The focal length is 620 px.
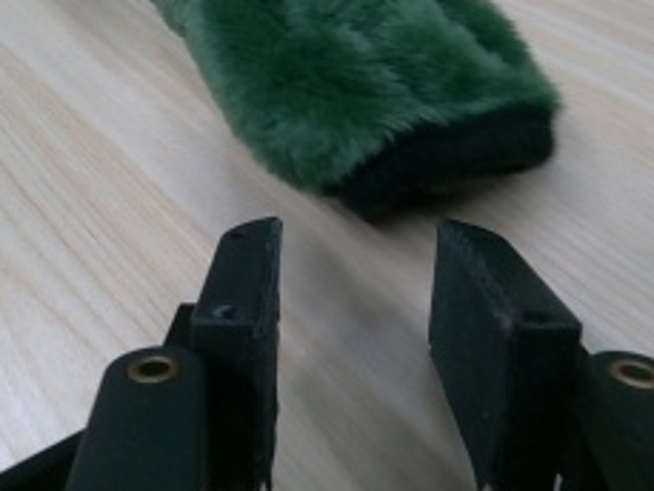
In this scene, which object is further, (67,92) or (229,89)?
(67,92)

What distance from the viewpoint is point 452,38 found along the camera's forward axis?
119mm

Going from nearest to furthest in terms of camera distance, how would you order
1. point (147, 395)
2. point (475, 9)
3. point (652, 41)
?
1. point (147, 395)
2. point (475, 9)
3. point (652, 41)

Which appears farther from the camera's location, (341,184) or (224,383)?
(341,184)

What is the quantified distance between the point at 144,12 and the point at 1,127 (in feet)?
0.163

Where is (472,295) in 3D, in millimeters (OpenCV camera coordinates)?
(19, 6, 82)

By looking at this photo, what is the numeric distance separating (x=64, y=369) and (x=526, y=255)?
96 mm

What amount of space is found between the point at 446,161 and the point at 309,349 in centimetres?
4.5

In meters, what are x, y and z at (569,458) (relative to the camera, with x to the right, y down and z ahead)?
(0.027, 0.024, 0.072)

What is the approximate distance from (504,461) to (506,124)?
67mm

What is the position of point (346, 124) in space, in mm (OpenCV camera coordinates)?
(4, -23, 115)

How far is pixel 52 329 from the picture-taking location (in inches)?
5.05

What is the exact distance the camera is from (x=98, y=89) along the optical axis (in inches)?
6.17

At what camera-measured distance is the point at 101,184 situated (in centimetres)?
14.4

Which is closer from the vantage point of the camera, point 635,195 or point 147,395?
point 147,395

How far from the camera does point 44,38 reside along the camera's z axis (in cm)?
16.7

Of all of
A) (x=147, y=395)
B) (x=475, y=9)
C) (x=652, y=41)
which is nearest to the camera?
(x=147, y=395)

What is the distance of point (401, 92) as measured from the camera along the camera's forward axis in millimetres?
117

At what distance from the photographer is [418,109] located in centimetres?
11.6

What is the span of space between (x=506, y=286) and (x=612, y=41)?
9.9cm

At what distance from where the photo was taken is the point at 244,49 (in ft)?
0.394

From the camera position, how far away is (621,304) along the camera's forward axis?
0.120m

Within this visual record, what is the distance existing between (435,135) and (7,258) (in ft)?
0.322
